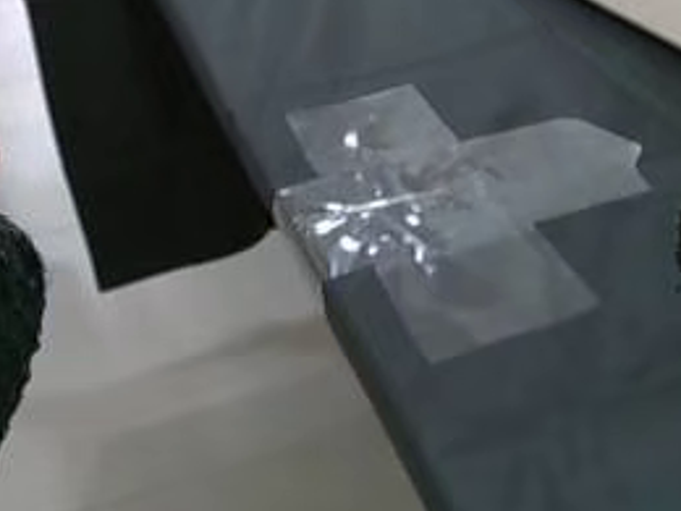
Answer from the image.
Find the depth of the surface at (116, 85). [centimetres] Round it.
94
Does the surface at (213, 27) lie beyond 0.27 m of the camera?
Yep
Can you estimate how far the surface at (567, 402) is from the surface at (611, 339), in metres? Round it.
0.03
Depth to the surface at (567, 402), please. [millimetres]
287
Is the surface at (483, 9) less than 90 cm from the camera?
Yep
